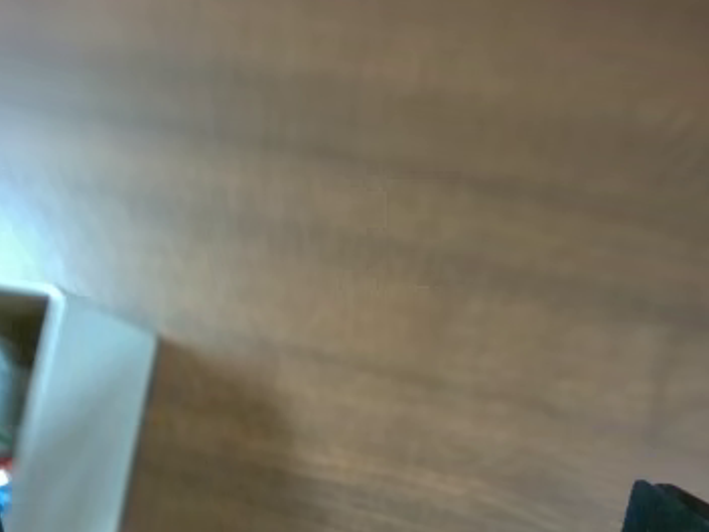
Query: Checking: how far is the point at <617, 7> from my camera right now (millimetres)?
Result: The point at <617, 7> sits about 359 mm away.
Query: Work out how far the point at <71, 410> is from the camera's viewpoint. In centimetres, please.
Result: It's about 23.2 cm away.
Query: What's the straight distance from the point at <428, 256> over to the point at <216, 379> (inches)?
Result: Around 4.7 in, point to point.
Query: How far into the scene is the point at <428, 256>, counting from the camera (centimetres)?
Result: Maybe 32.6 cm.
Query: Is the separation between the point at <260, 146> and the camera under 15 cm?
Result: No.
